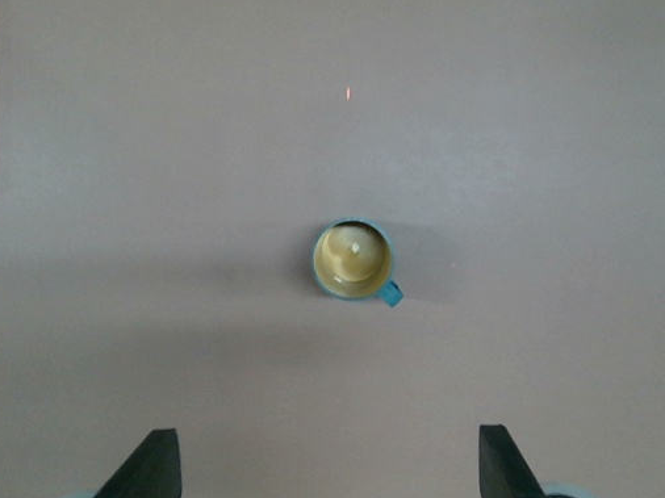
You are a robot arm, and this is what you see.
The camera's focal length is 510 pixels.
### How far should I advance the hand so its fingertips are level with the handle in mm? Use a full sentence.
Measured along the approach axis, the fingertips are short of the handle by 407 millimetres.

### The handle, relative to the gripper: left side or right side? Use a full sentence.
The handle lies to the gripper's right.

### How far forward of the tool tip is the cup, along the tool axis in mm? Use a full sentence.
Depth-wise, along the approach, the cup lies in front of the fingers by 429 millimetres.

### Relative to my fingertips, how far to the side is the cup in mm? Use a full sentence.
The lateral move that lines the hand up with the cup is 3 millimetres to the right.

